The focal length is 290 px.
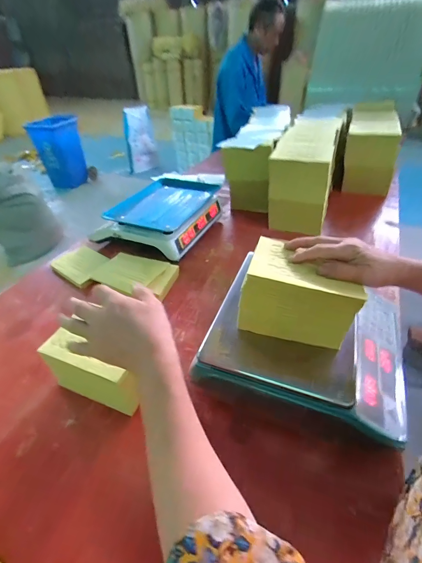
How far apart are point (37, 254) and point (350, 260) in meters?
2.508

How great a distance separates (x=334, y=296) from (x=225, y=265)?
1.363 ft

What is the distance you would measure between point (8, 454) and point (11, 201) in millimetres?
2046

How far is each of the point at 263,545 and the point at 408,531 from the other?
12.3 cm

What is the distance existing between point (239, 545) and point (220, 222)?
85.0 cm

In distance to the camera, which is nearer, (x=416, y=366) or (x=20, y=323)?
(x=20, y=323)

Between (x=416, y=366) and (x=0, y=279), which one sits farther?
(x=0, y=279)

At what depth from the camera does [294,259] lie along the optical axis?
44.1 cm

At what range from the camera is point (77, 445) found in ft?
1.439

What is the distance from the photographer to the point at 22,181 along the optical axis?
6.310 ft

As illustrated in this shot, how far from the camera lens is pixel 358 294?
0.378 metres

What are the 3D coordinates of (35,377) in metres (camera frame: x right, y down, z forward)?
(-0.324, 0.177, 0.531)

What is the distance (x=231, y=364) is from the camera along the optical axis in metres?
0.429

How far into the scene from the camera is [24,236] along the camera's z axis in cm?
217.4

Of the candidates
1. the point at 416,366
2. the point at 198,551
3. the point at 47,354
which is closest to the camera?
the point at 198,551

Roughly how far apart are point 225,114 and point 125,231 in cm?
108.8

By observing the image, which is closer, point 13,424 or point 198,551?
point 198,551

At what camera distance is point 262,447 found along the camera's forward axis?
0.433 meters

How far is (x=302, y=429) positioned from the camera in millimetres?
444

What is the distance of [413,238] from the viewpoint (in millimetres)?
1841

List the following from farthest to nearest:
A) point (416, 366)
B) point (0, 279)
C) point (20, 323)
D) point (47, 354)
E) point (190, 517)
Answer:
point (0, 279) → point (416, 366) → point (20, 323) → point (47, 354) → point (190, 517)

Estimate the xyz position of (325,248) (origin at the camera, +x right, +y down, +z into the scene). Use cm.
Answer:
(16.6, -4.8, 42.0)

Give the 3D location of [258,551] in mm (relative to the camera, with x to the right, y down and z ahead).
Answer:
(35, 198, 211)
